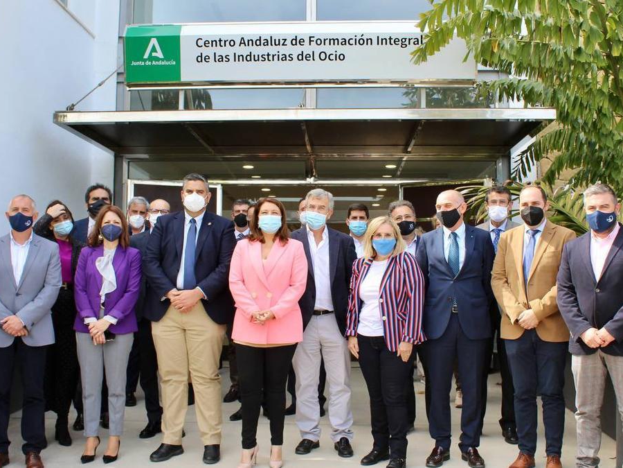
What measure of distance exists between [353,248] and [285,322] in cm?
99

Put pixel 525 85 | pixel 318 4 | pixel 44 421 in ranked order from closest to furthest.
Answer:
pixel 44 421
pixel 525 85
pixel 318 4

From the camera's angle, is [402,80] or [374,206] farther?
[374,206]

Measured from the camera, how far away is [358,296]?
4.35 metres

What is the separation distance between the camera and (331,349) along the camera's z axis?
4.73m

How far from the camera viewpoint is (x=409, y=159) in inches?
369

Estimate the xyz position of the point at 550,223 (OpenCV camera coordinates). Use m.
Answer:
(1.76, -0.08, 4.35)

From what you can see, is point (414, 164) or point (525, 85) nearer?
point (525, 85)

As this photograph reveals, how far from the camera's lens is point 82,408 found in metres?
5.46

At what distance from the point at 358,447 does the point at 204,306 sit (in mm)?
1696

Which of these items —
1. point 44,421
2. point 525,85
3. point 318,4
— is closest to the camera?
point 44,421

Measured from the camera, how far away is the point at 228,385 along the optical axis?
279 inches

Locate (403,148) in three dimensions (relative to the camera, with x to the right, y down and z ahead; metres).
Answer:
(1.40, -1.30, 9.04)

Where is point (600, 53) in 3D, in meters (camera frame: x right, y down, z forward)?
(2.93, -1.83, 5.98)

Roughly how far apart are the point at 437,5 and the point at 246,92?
3.89 m

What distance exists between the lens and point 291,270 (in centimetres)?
430

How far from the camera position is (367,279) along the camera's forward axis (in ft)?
14.2

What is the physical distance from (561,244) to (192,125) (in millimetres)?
5140

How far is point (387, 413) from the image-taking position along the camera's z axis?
435cm

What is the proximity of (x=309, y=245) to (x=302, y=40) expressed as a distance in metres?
3.91

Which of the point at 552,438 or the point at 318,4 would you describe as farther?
the point at 318,4

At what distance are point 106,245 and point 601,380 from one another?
3745 mm

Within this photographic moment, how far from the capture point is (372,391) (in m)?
4.35
